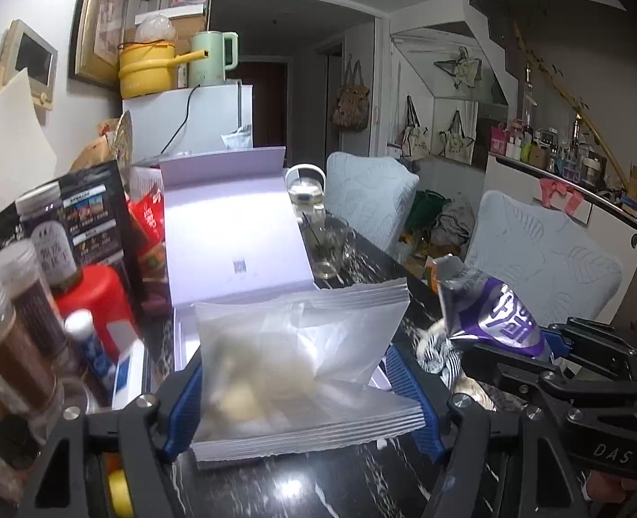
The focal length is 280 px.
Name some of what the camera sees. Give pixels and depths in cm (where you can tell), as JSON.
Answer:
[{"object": "frosted clear snack packet", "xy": [302, 350]}, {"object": "open lavender box", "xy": [234, 237], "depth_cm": 42.8}, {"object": "red bottle", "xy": [95, 300], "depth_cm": 22.1}]

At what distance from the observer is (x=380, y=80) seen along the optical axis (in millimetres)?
1730

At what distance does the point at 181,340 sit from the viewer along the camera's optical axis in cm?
34.1

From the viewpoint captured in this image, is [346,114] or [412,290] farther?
[346,114]

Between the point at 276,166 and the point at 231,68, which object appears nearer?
the point at 276,166

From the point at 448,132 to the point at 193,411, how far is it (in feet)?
8.96

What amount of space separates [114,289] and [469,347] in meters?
0.34

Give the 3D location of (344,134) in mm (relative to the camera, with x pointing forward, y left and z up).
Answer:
(2487, -261, 1202)

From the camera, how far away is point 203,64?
0.80 m

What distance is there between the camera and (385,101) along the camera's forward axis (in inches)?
71.64

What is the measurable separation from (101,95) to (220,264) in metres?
0.91

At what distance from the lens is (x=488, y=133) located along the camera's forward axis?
7.123ft

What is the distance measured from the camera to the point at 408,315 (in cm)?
46.7

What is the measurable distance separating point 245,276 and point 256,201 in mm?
139

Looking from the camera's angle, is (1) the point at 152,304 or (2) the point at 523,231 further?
(2) the point at 523,231

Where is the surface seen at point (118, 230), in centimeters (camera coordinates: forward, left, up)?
(32.5, 29.0, 4.6)

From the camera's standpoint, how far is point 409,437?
0.26 m

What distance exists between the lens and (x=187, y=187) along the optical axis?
439mm
